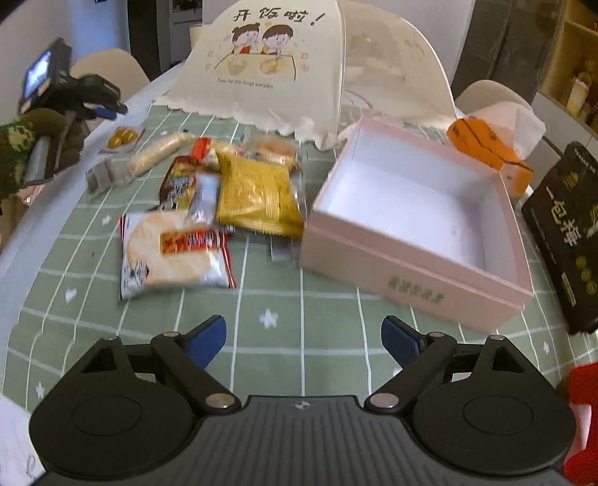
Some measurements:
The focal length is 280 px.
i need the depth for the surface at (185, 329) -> 19.6 cm
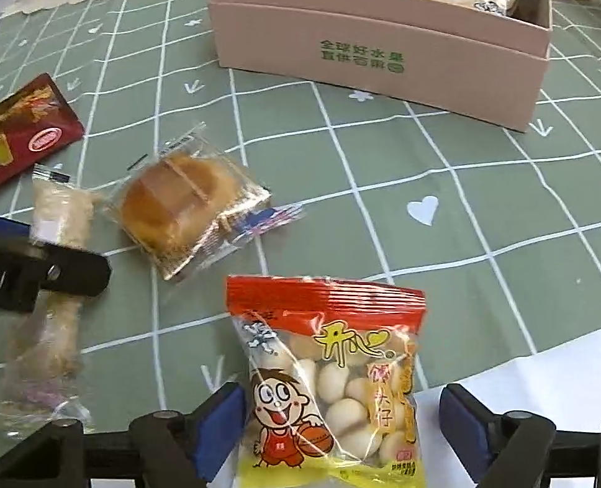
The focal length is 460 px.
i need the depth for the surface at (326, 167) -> 23.0 cm
